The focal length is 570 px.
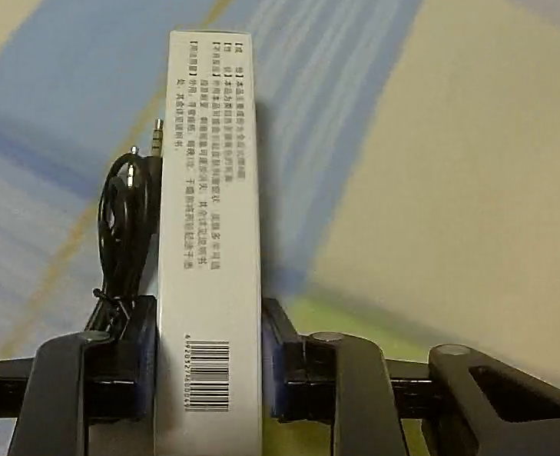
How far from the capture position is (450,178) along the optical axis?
0.668 ft

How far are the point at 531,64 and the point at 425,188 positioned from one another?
8.7 centimetres

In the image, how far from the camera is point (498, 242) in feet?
0.649

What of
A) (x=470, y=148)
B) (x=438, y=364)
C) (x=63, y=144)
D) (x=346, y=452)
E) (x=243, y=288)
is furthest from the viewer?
(x=470, y=148)

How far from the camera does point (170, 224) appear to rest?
0.426ft

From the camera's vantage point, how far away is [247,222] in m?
0.135

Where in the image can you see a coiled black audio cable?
(122, 210)

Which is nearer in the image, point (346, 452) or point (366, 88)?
point (346, 452)

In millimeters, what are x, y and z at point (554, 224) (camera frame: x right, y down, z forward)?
(105, 0, 204)

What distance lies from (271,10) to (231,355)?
0.153m

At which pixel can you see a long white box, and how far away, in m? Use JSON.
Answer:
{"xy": [210, 228], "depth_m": 0.132}

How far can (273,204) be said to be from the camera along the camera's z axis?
19.0cm

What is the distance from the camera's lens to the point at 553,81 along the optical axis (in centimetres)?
22.9

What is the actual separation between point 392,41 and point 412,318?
0.111m

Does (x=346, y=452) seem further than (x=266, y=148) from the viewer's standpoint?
No

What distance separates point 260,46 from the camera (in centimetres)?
21.2

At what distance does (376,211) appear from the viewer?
0.195 m

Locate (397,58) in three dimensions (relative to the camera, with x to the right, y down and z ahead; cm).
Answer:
(4.8, -6.6, 22.0)

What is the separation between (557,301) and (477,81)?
9.3 centimetres
